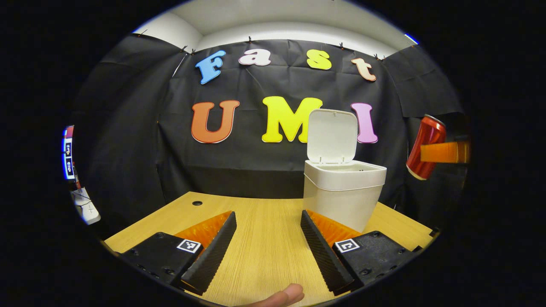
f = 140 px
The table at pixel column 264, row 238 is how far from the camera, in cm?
About 35.9cm.
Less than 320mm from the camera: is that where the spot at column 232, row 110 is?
No.
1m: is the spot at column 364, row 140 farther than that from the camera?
No.
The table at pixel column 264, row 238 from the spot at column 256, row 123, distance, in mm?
About 618mm.
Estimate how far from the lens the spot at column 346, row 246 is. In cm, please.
About 5.9cm.
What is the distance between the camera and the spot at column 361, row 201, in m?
About 0.248m.
